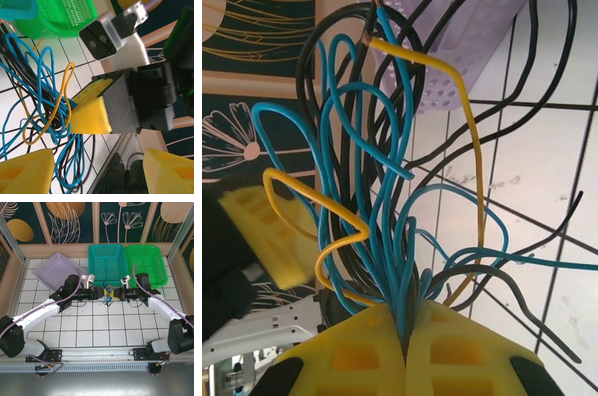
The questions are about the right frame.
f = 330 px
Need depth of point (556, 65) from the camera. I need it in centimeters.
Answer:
26.2 centimeters
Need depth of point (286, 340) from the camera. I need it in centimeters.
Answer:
46.8 centimeters
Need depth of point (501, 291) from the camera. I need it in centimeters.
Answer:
33.6 centimeters
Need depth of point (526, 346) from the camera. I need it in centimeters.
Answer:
30.7 centimeters
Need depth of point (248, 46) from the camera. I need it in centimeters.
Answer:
64.1 centimeters
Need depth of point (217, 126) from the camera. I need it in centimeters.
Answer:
66.1 centimeters
